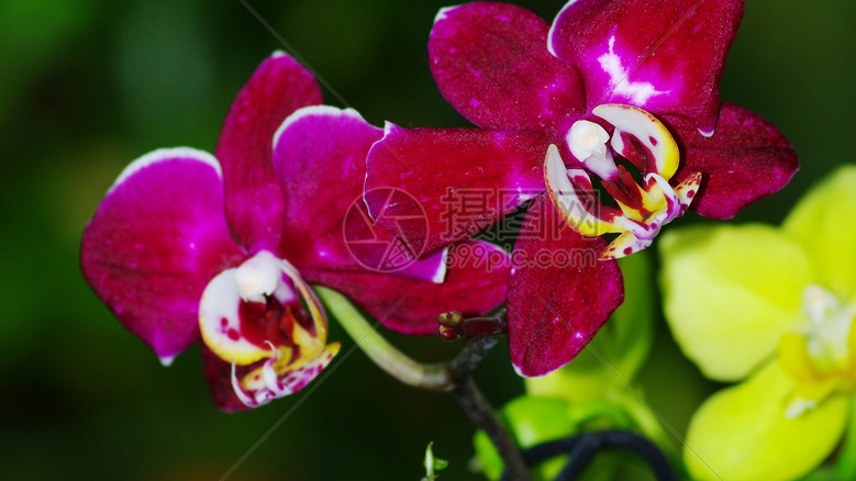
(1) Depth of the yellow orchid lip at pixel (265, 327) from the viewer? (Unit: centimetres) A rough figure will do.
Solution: 40 centimetres
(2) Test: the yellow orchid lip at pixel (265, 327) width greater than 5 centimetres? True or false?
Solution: false
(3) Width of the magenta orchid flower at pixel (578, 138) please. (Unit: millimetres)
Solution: 89 millimetres
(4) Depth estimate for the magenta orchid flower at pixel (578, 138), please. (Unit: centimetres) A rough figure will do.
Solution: 38 centimetres
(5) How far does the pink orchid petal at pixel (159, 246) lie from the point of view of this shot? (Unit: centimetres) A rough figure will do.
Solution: 42 centimetres
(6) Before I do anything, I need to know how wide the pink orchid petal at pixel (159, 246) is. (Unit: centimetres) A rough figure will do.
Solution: 4 centimetres
